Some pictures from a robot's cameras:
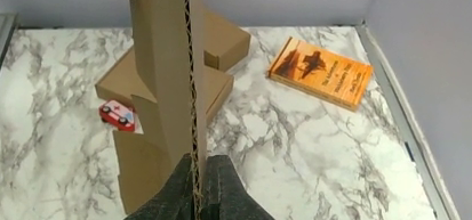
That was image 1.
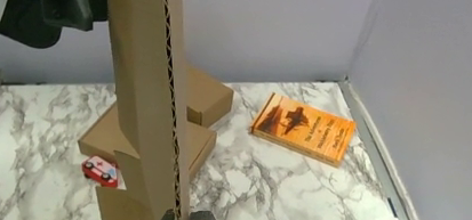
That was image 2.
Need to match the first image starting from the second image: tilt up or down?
down
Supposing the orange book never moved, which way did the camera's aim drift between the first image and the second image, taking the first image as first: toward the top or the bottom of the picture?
the top
